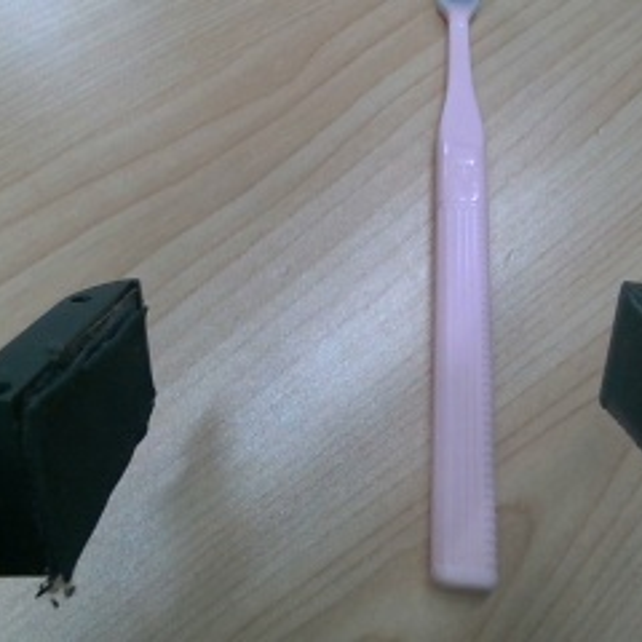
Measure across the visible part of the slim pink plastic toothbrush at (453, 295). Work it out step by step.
Physical span ≈ 1.2 cm
Edges: (434, 295), (488, 295)
Span in pixels = 488 − 434 = 54 px
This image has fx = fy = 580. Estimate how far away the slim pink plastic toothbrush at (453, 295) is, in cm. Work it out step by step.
Distance from the camera = focal length × physical span / span in pixels = 580 × 1.2 / 54 = 12.9 cm
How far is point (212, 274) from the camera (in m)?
0.141
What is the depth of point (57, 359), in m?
0.073
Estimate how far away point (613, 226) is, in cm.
14.9
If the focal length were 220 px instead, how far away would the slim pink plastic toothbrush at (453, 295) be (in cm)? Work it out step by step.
Distance from the camera = focal length × physical span / span in pixels = 220 × 1.2 / 54 = 4.9 cm
